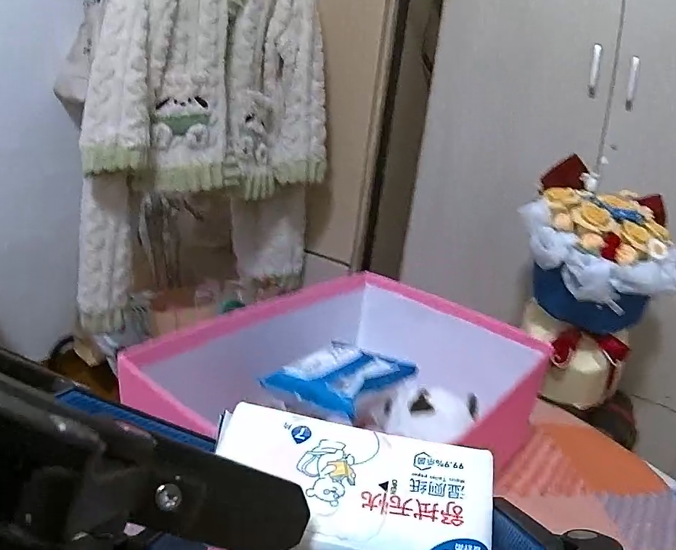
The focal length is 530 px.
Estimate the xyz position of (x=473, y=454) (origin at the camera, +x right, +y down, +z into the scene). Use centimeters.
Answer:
(3.5, 4.5, 13.1)

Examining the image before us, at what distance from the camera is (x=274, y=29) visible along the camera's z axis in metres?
1.108

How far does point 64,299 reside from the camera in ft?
5.210

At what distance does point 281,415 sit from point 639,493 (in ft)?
1.530

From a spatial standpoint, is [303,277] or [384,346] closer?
[384,346]

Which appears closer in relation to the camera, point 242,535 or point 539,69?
point 242,535

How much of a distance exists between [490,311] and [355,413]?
2.549 feet

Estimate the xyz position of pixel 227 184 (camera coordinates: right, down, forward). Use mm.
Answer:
(-226, -194, 1103)

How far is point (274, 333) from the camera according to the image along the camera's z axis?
18.09 inches

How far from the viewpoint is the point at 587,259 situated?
2.334 feet

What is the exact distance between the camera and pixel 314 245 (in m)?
1.416

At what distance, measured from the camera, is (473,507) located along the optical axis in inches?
4.67

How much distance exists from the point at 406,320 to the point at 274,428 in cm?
40.1

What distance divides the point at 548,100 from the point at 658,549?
82.7 centimetres

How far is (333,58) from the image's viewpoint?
125.9 centimetres

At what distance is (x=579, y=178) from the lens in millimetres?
815

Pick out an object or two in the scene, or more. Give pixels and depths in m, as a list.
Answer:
- pink box (508,397): 0.354 m
- flower bouquet (599,266): 0.704 m
- white tissue pack (377,498): 0.120 m
- blue tissue pack (334,378): 0.399 m
- white plush (428,411): 0.388 m
- fluffy robe (203,113): 1.019 m

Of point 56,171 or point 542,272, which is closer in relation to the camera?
point 542,272
